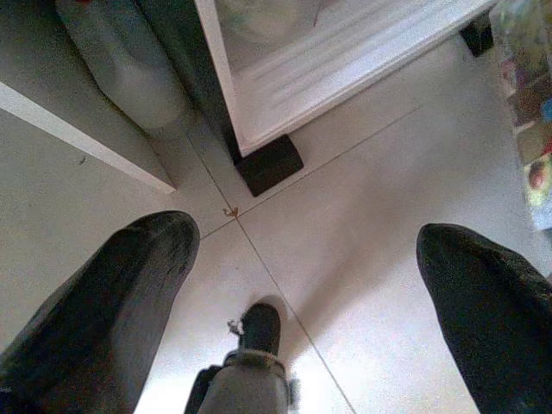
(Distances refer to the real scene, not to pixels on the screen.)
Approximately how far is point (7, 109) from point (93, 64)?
0.214 metres

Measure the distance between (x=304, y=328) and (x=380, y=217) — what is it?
0.250 m

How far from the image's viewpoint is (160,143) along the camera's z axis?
2.153 feet

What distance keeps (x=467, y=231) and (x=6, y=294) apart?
0.782m

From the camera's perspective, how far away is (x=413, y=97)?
0.685m

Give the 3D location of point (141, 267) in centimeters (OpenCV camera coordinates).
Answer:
(-2.6, 1.3, 6.8)

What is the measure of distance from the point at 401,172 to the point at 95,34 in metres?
0.546

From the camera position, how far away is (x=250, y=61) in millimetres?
587

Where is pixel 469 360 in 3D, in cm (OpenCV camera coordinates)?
(4.3, 3.5, 7.7)

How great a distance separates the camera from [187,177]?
65.4cm

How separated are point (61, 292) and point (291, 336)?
0.618 meters

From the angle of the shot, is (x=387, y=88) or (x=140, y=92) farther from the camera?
(x=387, y=88)

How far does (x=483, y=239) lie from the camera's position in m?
0.081

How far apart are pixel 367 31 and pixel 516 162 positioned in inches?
15.36

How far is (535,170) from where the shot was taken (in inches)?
25.32

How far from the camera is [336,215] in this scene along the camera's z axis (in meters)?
0.658

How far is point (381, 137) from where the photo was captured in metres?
0.676

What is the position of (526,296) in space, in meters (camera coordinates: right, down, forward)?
(0.045, 0.017, 0.063)

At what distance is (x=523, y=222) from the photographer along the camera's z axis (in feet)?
2.199
